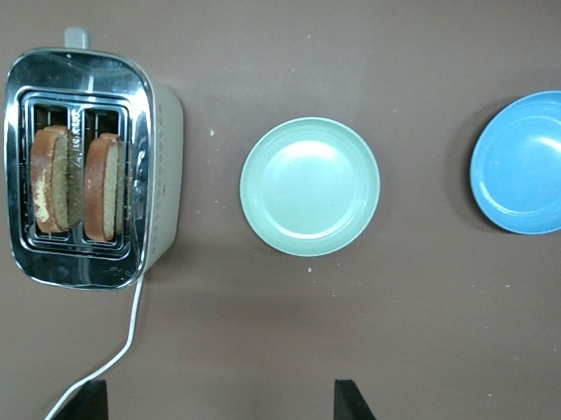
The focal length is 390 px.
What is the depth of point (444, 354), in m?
0.625
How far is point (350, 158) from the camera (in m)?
0.551
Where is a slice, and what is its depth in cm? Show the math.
Position in the image: (102, 166)
Edge pixels: (96, 240), (107, 133)
Span in the image = √((107 - 96)² + (240 - 133)²) = 108 px
Real span ≈ 10.6 cm
Distance = focal length × real span / span in the image = 390 × 10.6 / 108 = 38.3 cm
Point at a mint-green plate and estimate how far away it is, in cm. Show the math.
Position in the image: (310, 178)
Edge pixels: (240, 186), (379, 186)
Span in the image = 379 - 240 = 139 px
Real span ≈ 19.8 cm
Distance = focal length × real span / span in the image = 390 × 19.8 / 139 = 55.6 cm
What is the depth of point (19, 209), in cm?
40.3
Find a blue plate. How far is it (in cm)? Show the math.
Position in the image: (515, 164)
Edge pixels: (515, 101), (515, 231)
Span in the image = 231 - 101 = 130 px
Real span ≈ 18.4 cm
Distance = focal length × real span / span in the image = 390 × 18.4 / 130 = 55.2 cm
